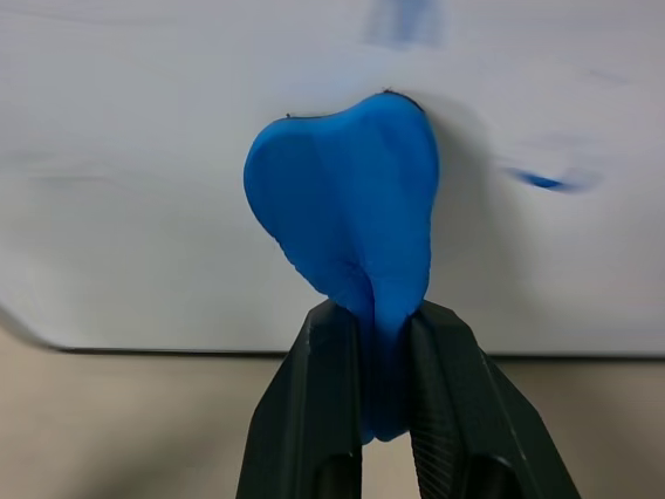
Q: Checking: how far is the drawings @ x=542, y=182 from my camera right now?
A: The camera sees the drawings @ x=542, y=182 at a depth of 98 mm.
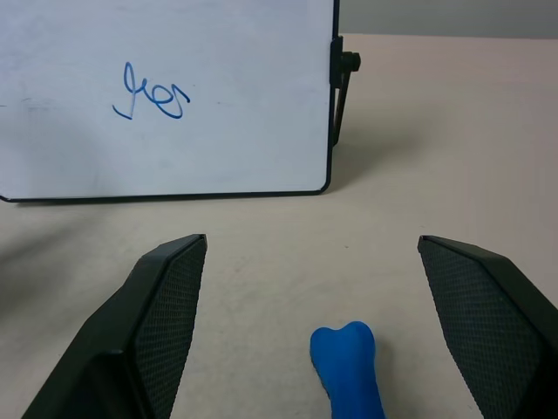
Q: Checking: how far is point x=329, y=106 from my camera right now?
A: The camera sees point x=329, y=106 at a depth of 262 mm.
